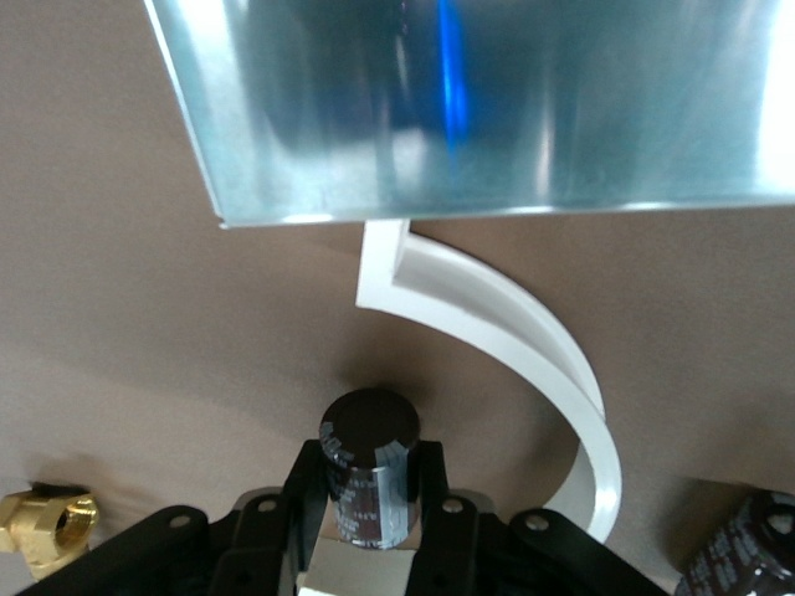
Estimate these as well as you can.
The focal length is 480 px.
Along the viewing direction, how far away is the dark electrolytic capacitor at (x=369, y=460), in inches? It's roughly 5.2 inches from the lens.
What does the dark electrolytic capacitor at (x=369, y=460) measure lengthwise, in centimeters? Best guess, 5.0 centimeters.
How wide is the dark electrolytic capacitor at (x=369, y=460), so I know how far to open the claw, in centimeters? I'd estimate 2.3 centimeters.
